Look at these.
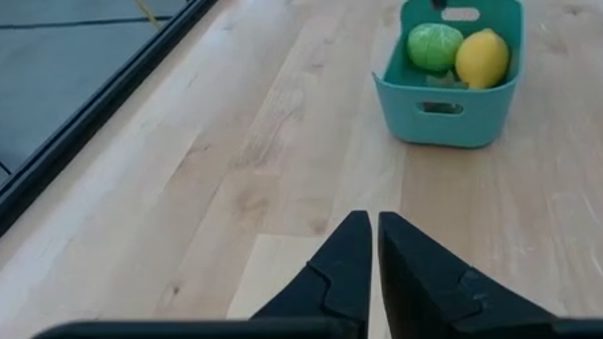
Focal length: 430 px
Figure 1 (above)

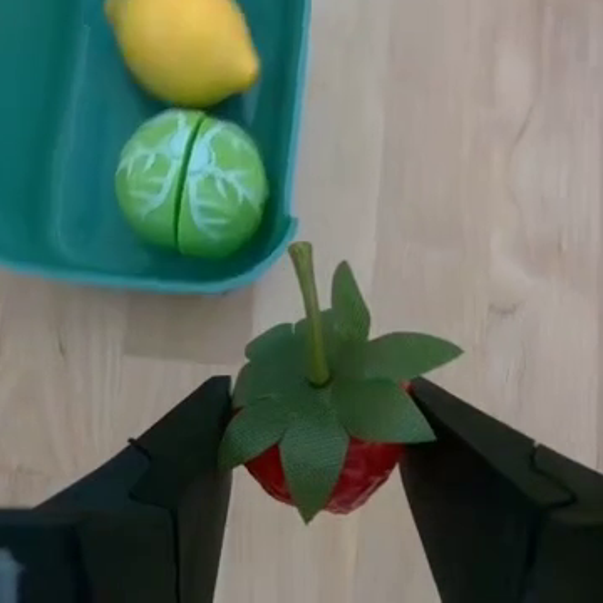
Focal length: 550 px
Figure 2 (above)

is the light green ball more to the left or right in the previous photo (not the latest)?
Right
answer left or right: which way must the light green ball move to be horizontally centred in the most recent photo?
Right
